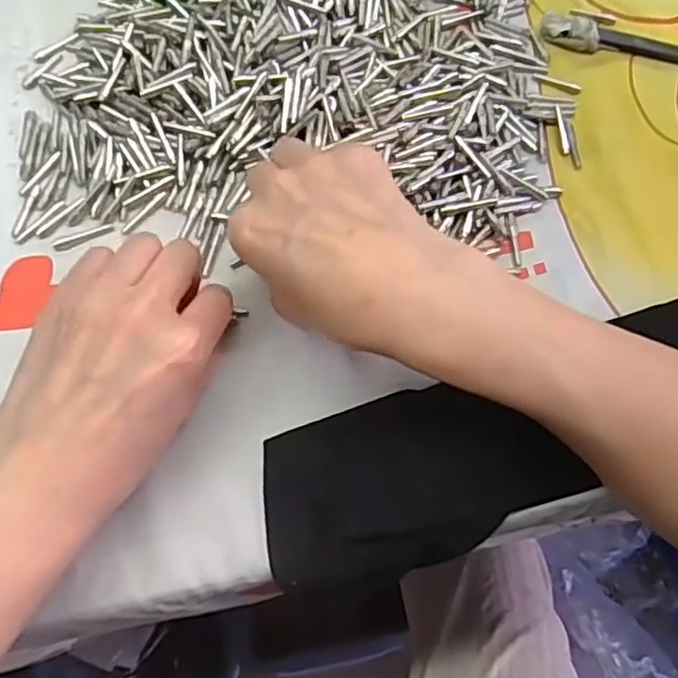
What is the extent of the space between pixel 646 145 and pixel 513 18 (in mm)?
117

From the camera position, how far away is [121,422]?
9.56 inches

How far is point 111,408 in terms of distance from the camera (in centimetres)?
24.2

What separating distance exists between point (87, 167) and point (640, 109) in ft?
1.021

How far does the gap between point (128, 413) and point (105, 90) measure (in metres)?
0.202

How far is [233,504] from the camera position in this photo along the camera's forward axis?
293 millimetres

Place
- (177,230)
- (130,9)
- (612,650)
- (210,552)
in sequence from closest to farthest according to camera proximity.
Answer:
(210,552) → (177,230) → (130,9) → (612,650)

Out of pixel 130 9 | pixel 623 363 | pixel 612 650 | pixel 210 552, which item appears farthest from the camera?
pixel 612 650

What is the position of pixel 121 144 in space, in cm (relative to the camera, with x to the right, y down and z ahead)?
(-11.4, -10.4, 34.5)

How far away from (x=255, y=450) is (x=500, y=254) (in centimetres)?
15.4

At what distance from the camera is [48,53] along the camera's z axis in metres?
0.373

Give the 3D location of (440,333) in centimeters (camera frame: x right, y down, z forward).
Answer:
(3.7, -0.3, 23.7)

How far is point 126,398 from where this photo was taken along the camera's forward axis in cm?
24.3

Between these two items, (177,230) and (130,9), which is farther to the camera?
(130,9)

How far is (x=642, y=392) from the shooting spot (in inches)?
9.43

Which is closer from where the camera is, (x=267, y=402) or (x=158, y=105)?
(x=267, y=402)

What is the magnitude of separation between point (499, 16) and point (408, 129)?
114 mm

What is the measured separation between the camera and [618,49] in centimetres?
37.3

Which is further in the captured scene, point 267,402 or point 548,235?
point 548,235

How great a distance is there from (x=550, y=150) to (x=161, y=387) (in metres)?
0.244

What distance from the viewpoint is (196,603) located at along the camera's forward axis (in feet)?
0.947

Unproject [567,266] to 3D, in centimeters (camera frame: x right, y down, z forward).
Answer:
(11.7, -3.8, 32.9)

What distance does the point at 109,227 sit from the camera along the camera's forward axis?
0.338 metres
